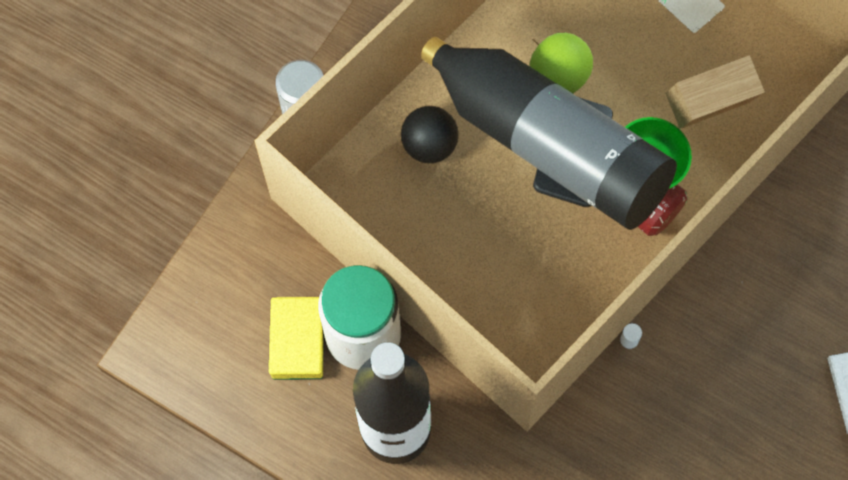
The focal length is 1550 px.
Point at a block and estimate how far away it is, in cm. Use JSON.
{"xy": [714, 92], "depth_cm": 166.2}
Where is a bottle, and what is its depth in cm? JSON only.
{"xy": [555, 131], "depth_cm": 162.9}
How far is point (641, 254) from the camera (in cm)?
176.5
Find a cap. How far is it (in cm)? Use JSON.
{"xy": [631, 336], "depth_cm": 170.5}
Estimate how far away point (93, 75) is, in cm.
262.1
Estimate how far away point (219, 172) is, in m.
2.560
